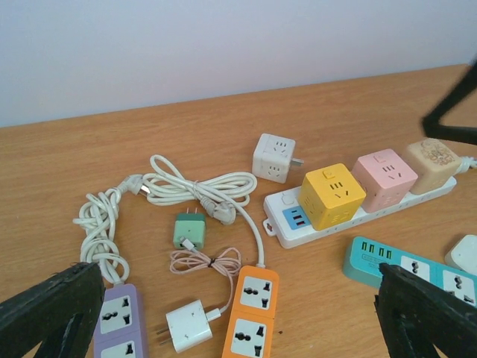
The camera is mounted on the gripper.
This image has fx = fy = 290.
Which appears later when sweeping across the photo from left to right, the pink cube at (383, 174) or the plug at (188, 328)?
the pink cube
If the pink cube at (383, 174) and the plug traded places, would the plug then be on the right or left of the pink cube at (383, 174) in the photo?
right
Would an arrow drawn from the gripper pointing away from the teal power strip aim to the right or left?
left
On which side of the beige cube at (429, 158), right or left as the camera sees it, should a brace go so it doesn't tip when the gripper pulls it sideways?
left
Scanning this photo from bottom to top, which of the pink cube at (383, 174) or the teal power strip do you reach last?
the pink cube
